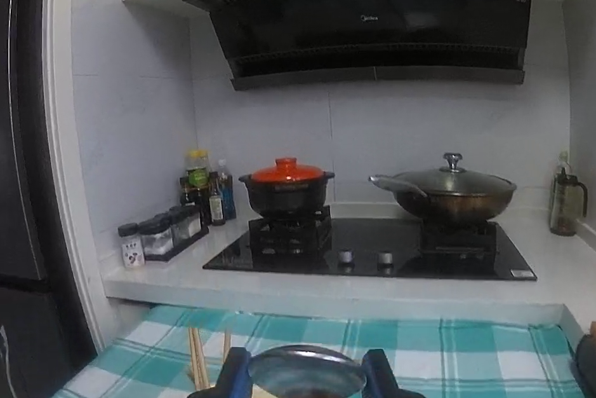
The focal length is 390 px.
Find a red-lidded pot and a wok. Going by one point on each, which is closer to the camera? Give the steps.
Red-lidded pot: pixel (292, 189), depth ≈ 91.3 cm
Wok: pixel (454, 197), depth ≈ 76.4 cm
Compare the depths: 76.4 < 91.3
Answer: wok
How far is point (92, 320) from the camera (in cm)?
83.6
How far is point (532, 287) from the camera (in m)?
0.68
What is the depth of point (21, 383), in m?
1.10
